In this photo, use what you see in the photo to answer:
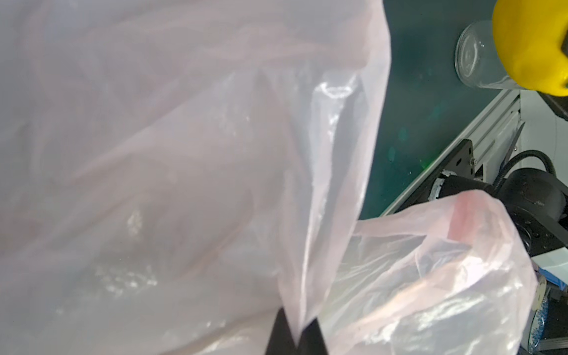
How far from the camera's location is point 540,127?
0.593m

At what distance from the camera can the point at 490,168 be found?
22.44 inches

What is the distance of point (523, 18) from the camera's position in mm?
210

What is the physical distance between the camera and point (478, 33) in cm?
41.2

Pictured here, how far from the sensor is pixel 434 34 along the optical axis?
39.1 centimetres

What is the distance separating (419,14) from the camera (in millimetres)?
365

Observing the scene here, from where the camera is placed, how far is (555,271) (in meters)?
0.345

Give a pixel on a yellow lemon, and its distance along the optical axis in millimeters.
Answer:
(543, 7), 201 millimeters

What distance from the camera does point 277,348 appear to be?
0.083 metres
